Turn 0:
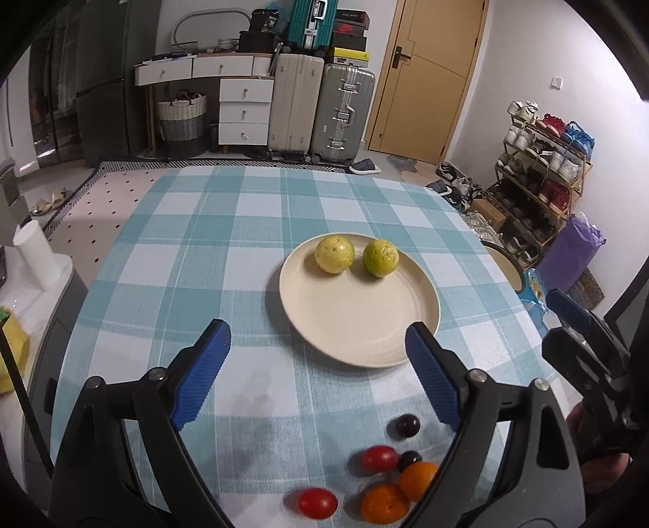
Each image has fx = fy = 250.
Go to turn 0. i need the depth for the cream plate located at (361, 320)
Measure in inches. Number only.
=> 13.0
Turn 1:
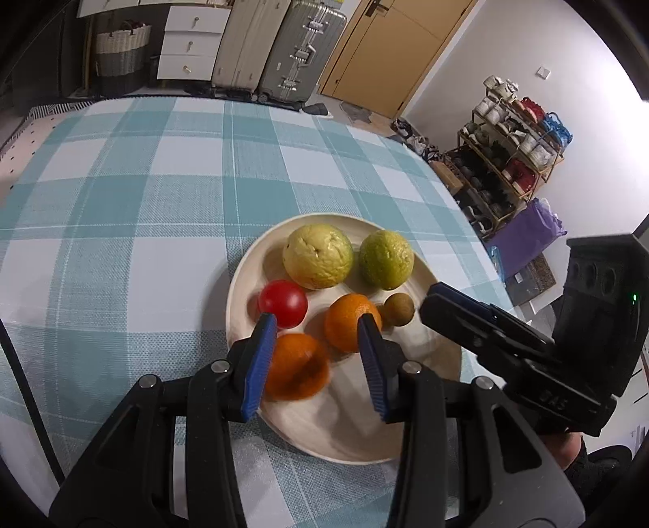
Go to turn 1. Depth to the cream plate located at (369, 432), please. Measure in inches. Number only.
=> 6.5
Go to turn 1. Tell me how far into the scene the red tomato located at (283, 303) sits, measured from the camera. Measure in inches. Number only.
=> 6.9
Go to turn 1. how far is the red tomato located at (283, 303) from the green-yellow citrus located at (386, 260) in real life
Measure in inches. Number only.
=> 4.1
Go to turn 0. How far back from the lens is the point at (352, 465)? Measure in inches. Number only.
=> 7.5
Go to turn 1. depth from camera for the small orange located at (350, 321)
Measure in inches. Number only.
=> 7.2
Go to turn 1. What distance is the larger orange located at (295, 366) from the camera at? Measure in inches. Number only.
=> 5.5
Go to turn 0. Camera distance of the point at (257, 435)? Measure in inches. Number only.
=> 7.9
